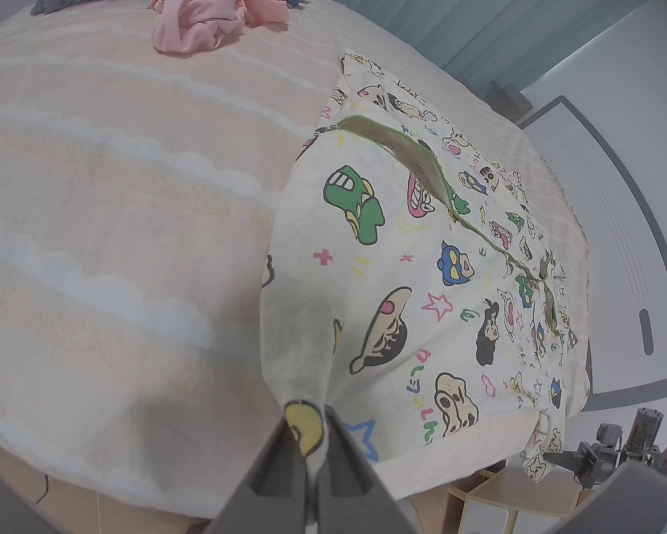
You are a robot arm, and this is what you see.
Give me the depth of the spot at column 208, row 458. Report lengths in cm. 6.6 cm
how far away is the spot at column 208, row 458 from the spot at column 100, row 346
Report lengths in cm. 6.3 cm
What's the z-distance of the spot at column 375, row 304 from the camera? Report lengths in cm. 12.8 cm
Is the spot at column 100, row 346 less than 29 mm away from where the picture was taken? No
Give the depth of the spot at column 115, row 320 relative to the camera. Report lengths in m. 0.065 m
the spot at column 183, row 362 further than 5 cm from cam Yes
